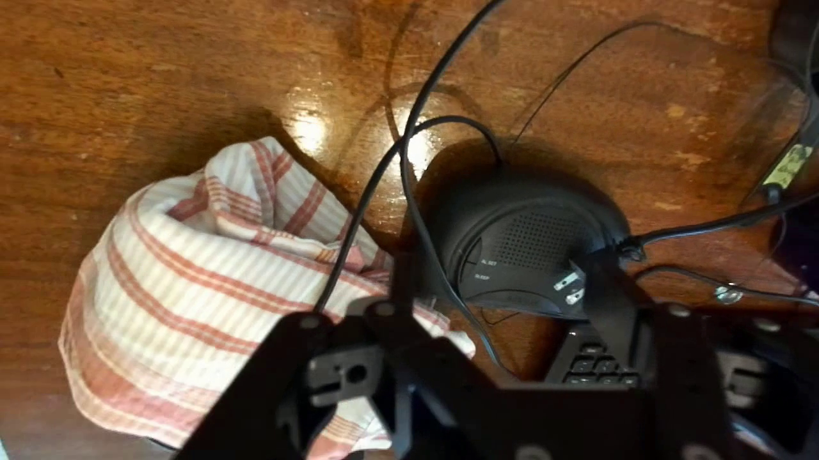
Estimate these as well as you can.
Is the striped cloth located at (212, 257) to the left or right of the perforated grille in the image?
A: right
B: left
Answer: B: left
As seen in the frame, should the striped cloth located at (212, 257) be carried up or down to reach the black keyboard located at (584, 366)?
A: down
B: up
Answer: A: down
Imagine someone sliding the striped cloth located at (212, 257) over to the black keyboard located at (584, 366). Right or left, in the image?
A: right
B: left
Answer: A: right
